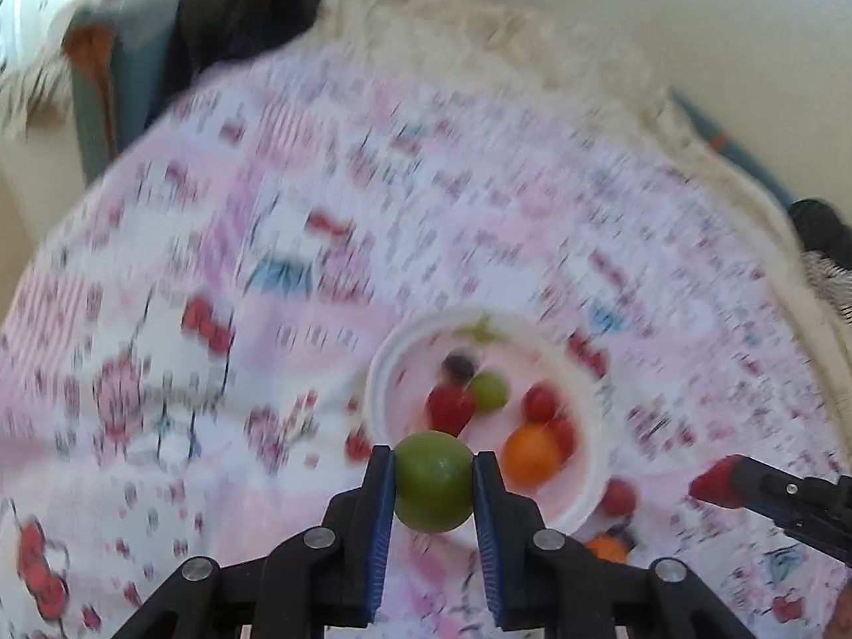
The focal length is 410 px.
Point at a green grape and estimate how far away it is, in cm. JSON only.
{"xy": [488, 390], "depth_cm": 30.3}
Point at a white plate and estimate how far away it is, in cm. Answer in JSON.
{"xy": [386, 363], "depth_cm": 28.7}
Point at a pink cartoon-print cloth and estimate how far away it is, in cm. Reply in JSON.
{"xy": [197, 332], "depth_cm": 24.1}
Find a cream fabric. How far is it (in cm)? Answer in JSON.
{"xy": [526, 47], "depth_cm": 101.3}
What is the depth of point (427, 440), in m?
0.126
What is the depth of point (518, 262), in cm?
41.9
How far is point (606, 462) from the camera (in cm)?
29.7
